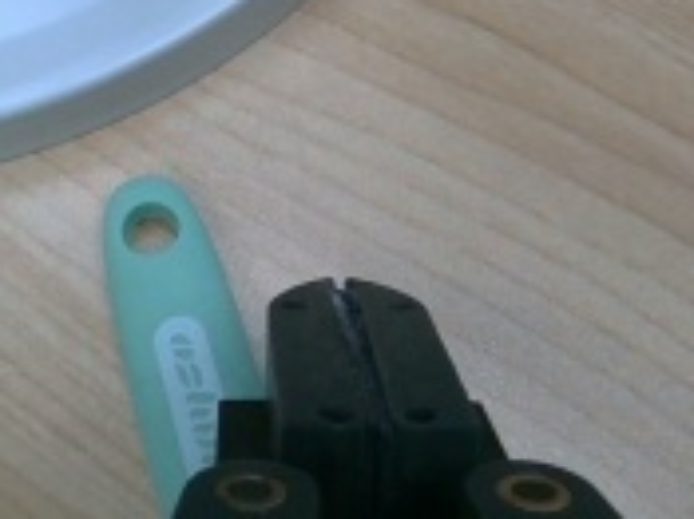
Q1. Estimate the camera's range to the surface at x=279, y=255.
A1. About 12.6 cm

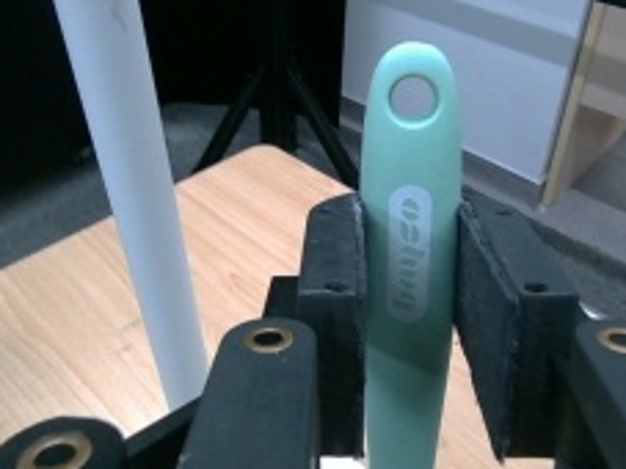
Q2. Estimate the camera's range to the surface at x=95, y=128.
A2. About 16.3 cm

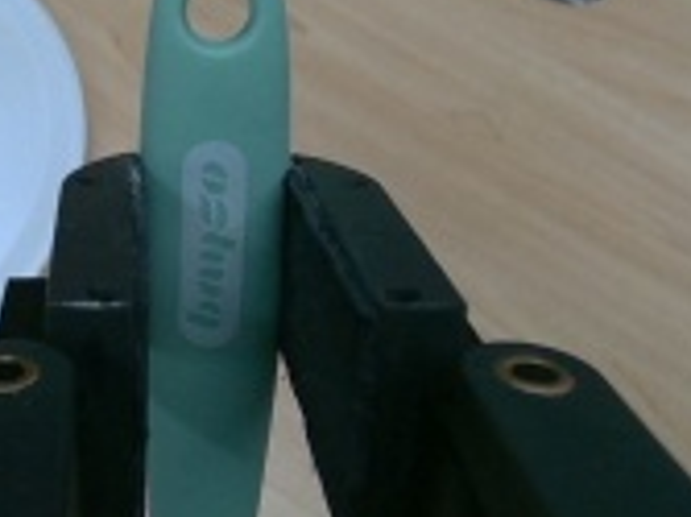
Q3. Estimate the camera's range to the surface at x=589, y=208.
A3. About 34.3 cm

